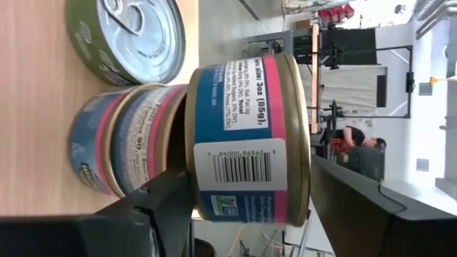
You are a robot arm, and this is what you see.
How wide does the blue-and-pink round tin located at 246,139 measure? Measure in cm. No need to be exact. Write numbers in words. -> five centimetres
Camera distance of the blue-and-pink round tin located at 246,139? Measure in cm. No need to be exact. Write numbers in words. -> nine centimetres
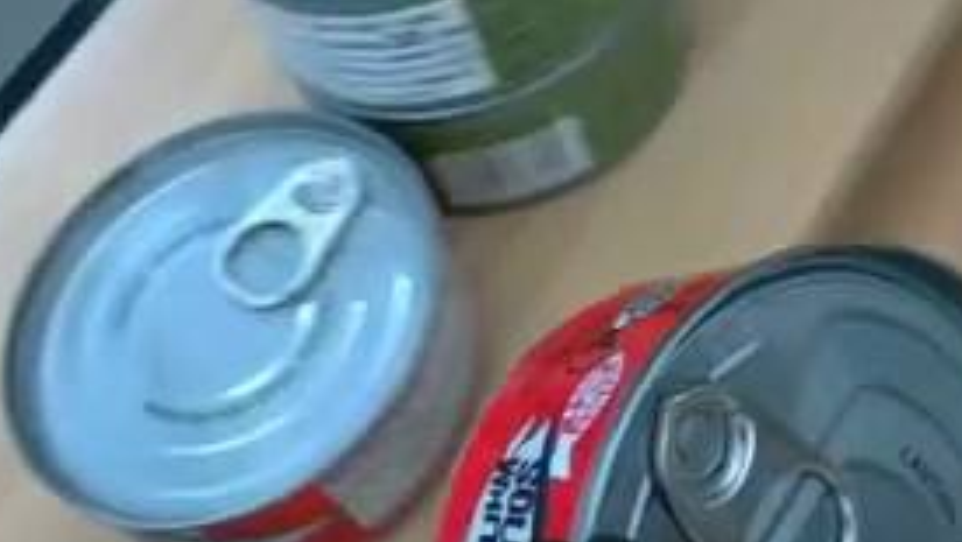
How wide does the silver lid located at 236,344 measure? Measure in cm. No need to be exact. Write numbers in words. -> eight centimetres
Camera distance of the silver lid located at 236,344? Measure in cm. No need to be exact. Write numbers in words. -> twenty centimetres
